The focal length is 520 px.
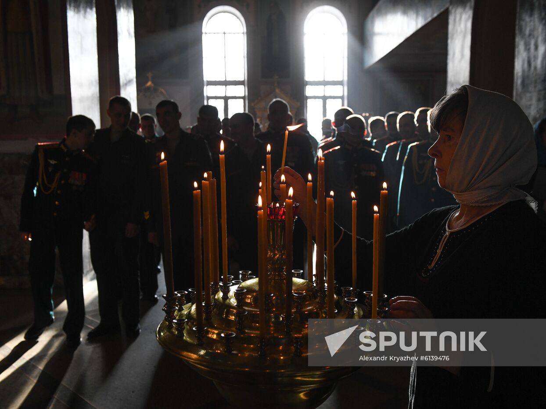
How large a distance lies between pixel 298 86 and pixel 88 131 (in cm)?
1430

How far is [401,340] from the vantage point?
1239mm

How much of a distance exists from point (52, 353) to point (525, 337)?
3357 millimetres

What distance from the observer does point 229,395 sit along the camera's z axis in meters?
1.15

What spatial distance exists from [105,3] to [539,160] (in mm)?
5090

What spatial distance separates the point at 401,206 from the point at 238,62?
13.9m

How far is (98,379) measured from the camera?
3261 mm

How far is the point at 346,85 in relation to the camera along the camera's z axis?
1788 cm

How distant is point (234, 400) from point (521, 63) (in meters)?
4.90

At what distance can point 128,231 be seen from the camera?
395cm

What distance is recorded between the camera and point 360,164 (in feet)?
15.9

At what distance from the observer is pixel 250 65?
17.5m

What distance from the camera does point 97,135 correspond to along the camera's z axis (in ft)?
13.6

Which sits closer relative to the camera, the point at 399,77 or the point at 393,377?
the point at 393,377

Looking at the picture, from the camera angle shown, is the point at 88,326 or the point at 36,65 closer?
the point at 88,326

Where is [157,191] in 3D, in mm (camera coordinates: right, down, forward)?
(-915, -105, 4154)

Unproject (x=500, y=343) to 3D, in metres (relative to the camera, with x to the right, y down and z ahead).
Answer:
(0.53, 0.33, 1.20)

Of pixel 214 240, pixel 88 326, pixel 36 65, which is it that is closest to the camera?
pixel 214 240

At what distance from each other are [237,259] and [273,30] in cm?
1388

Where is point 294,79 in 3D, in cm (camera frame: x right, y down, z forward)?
(74, -423, 1755)

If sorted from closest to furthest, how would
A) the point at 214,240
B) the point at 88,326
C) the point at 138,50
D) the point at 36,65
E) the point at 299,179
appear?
the point at 214,240, the point at 299,179, the point at 88,326, the point at 36,65, the point at 138,50

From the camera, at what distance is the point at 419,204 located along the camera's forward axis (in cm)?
521

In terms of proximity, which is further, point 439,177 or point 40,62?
point 40,62
